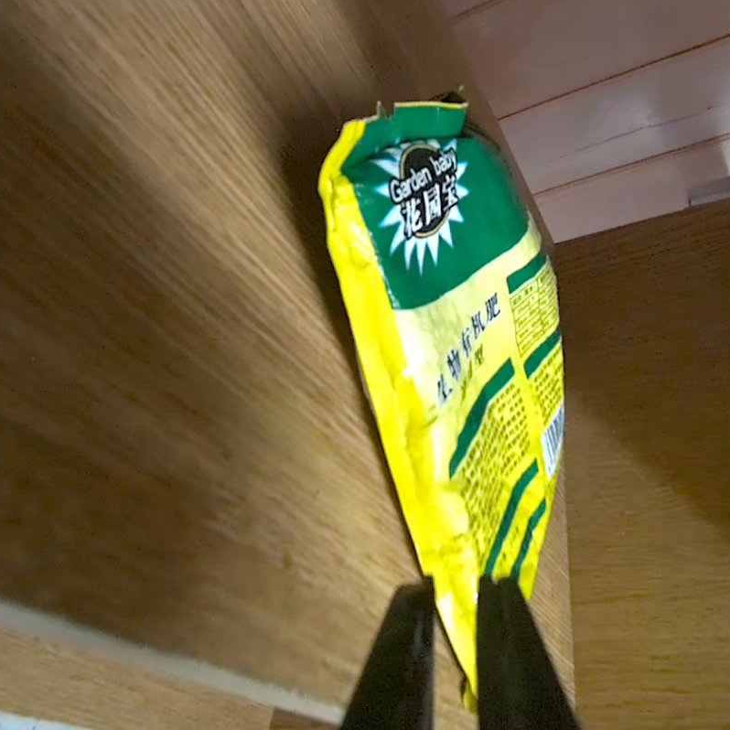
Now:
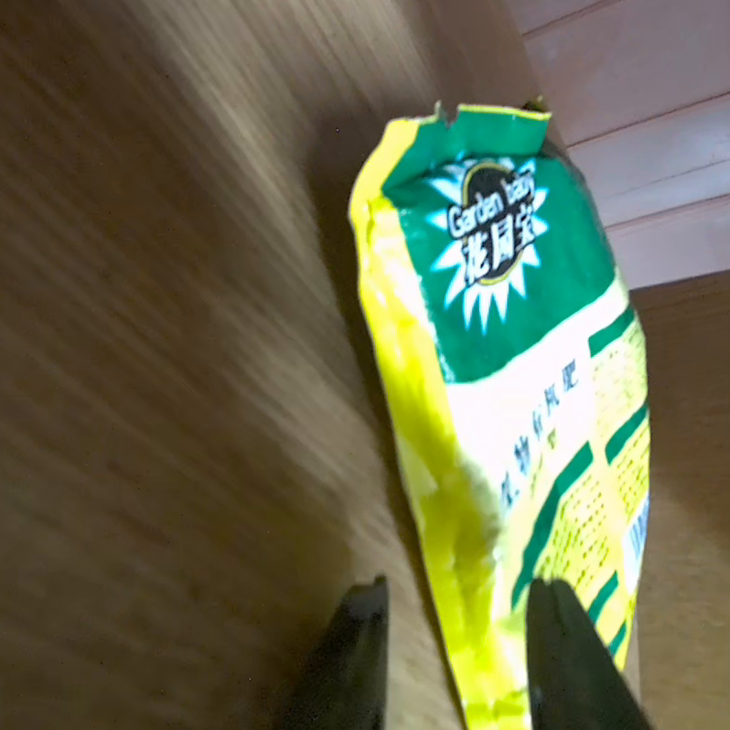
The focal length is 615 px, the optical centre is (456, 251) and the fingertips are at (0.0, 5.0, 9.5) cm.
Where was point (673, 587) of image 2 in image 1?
[595, 488]
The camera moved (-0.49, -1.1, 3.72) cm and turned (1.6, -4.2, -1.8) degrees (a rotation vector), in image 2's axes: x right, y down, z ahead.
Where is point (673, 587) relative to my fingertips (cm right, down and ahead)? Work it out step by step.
Same point in image 1: (595, 488)
Lens distortion: small
With the camera's turn undone = (595, 488) rotated by (-1.6, 4.2, 1.8) degrees = (637, 518)
Disparity in y = 518 - 587 = -69 px
Pixels from centre = 518 - 251 = 267 px
Depth = (focal length * move down - pixels from centre * move ahead) / disparity = (615 * (-1.1) - 267 * 3.72) / (-69) = (-676.5 - 993.24) / (-69) = -1669.74 / (-69) = 24.2 cm
Right of the camera: about 8.6 cm
Down from the camera: about 12.4 cm
Offset = (right, down, depth) - fingertips = (8.6, 12.4, 24.2) - (0.0, 5.0, 9.5) = (8.6, 7.4, 14.7) cm
Between the fingers? no
